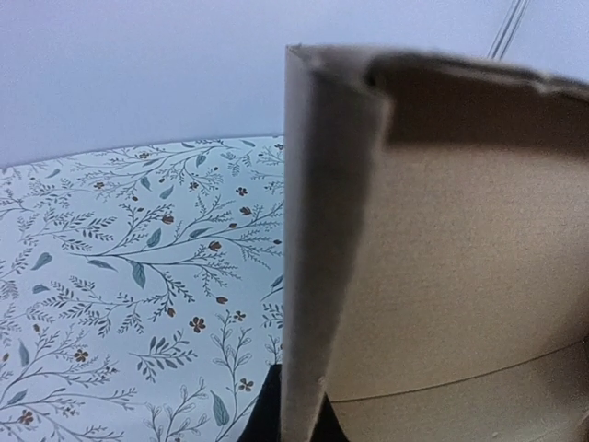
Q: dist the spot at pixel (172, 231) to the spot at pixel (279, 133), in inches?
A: 12.0
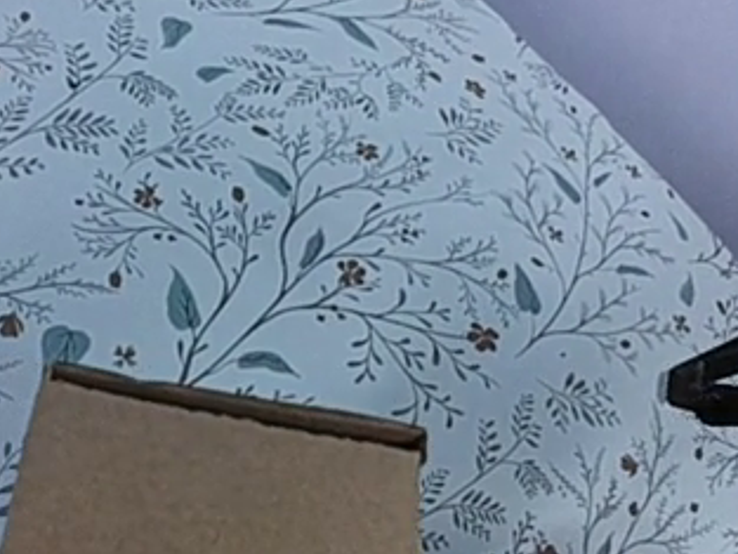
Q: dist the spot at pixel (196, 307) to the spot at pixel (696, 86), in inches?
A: 17.8
